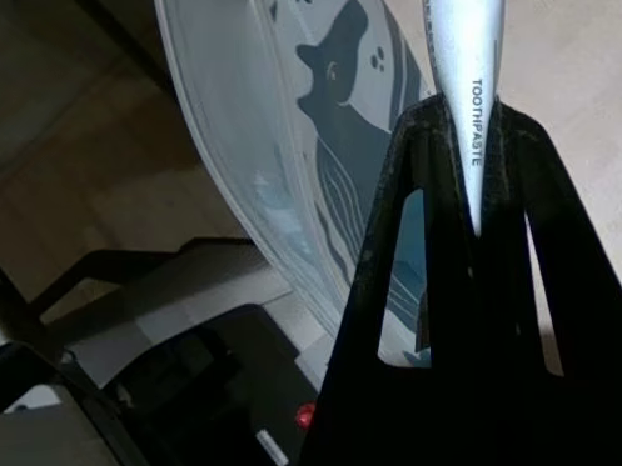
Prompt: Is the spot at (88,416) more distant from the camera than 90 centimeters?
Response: No

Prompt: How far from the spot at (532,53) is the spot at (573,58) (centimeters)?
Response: Close to 1.7 centimeters.

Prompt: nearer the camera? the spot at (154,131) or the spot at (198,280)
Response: The spot at (198,280).

